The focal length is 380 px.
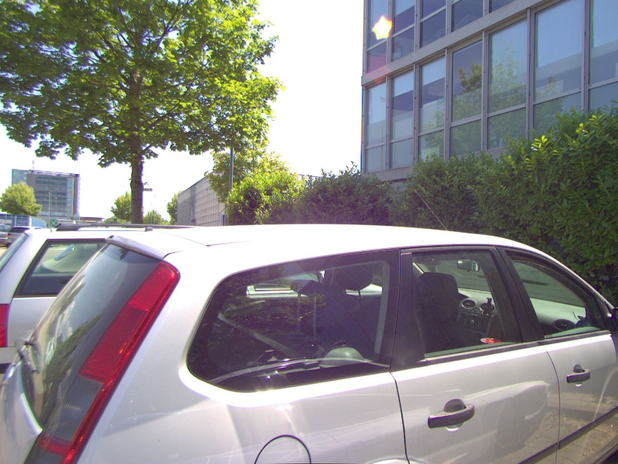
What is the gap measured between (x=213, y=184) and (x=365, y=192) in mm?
11796

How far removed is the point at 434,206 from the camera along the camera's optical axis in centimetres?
743

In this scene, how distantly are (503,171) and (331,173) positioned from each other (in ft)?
15.1

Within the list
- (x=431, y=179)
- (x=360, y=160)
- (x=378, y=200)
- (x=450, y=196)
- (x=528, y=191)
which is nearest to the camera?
(x=528, y=191)

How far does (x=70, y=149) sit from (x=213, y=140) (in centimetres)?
379

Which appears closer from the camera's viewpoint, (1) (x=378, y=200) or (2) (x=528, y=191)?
(2) (x=528, y=191)

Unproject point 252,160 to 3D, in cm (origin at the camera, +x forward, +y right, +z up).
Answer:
(2172, -318, 393)

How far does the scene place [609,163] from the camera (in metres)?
4.69

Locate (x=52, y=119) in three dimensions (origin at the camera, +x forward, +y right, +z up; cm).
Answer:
(1018, -676, 285)

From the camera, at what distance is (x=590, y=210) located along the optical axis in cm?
481

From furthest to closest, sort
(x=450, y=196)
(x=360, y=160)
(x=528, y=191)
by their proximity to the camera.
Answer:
(x=360, y=160) → (x=450, y=196) → (x=528, y=191)

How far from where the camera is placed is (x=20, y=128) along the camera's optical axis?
9147 millimetres

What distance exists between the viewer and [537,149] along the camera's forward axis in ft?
17.2

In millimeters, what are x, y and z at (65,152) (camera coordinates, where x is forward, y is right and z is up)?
(10120, -6367, 2007)

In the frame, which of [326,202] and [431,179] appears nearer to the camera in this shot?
[431,179]

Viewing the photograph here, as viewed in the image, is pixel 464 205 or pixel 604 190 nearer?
pixel 604 190

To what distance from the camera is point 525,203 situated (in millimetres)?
5432

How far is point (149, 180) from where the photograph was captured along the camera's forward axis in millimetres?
17671

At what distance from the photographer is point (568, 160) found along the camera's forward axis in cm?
503

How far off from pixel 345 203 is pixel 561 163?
4.79 meters

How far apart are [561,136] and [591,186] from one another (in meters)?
0.80

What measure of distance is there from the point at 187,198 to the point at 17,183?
35915 mm

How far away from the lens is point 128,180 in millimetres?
9071
